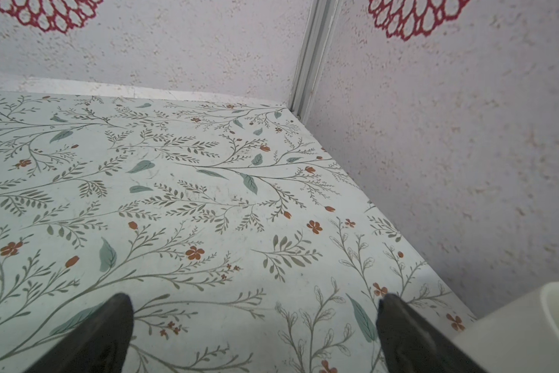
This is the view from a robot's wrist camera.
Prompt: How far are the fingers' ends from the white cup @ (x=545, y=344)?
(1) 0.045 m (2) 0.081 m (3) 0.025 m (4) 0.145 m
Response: 4

